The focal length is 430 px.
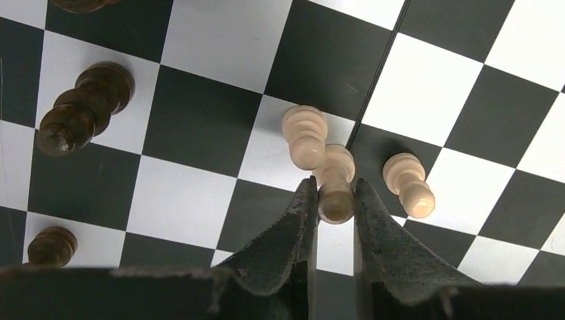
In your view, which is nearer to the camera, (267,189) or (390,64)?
(390,64)

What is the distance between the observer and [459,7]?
0.456 ft

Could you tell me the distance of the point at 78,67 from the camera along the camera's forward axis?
0.150 metres

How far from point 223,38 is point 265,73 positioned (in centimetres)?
1.8

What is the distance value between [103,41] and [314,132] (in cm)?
7.4

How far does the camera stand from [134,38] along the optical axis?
14.5 centimetres

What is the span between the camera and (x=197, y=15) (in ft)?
0.465

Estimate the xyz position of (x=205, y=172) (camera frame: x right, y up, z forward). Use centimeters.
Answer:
(-2.8, -0.4, 16.9)

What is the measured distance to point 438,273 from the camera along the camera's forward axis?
0.074 m

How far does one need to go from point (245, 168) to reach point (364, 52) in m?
0.062

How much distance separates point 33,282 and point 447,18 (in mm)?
141

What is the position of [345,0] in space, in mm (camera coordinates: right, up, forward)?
(21, 53, 139)

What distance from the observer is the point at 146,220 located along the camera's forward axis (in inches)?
7.05

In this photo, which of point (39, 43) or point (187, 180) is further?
point (187, 180)

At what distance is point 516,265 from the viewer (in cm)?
19.5

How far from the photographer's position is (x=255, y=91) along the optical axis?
154mm

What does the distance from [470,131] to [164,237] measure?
0.423ft

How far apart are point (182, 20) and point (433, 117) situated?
3.74 inches

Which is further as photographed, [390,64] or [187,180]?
[187,180]

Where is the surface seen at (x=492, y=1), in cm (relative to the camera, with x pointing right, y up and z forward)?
(7.2, 5.5, 13.8)

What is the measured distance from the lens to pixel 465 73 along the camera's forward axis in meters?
0.150
